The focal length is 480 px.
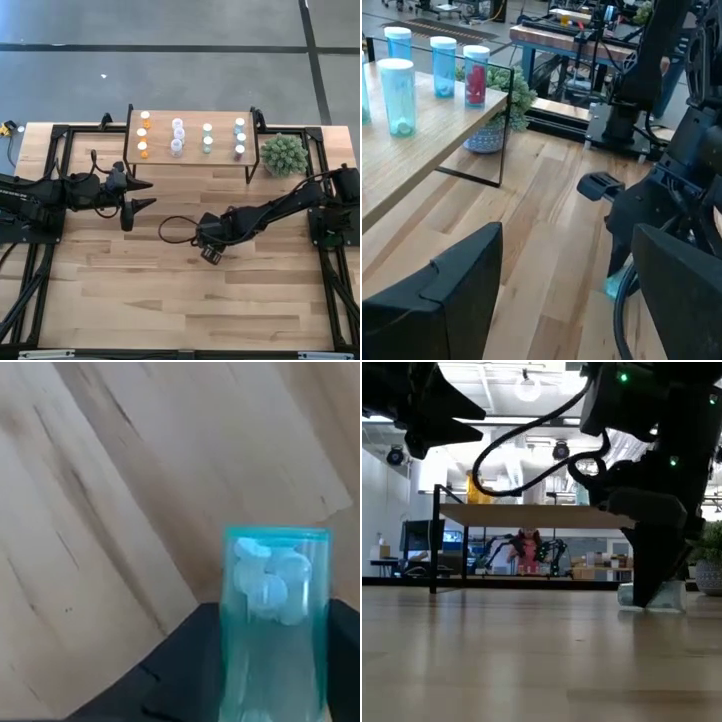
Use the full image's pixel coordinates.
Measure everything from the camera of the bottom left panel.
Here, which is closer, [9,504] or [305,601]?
[305,601]

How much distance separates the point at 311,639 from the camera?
0.09 meters

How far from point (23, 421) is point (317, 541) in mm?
72

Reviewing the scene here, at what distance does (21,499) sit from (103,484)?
0.02 meters

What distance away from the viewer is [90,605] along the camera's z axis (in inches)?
4.54

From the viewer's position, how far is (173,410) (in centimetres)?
11.1

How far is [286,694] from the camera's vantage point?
0.304 feet

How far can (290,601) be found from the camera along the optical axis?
92mm

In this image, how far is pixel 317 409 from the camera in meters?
0.11

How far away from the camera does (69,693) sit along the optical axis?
0.384 feet

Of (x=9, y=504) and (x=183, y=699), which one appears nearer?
(x=183, y=699)

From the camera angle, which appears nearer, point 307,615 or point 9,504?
point 307,615

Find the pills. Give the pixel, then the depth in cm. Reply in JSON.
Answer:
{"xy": [274, 565], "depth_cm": 9.3}

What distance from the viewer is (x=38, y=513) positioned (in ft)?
0.38

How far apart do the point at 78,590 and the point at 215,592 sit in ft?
0.11

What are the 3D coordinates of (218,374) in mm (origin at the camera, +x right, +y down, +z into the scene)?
(9, -39, 110)

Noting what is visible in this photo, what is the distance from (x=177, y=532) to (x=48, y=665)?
44mm

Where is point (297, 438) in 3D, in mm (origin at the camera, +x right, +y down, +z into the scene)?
(28, -24, 109)

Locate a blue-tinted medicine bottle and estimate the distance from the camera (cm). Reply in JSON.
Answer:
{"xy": [274, 640], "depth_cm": 9.3}
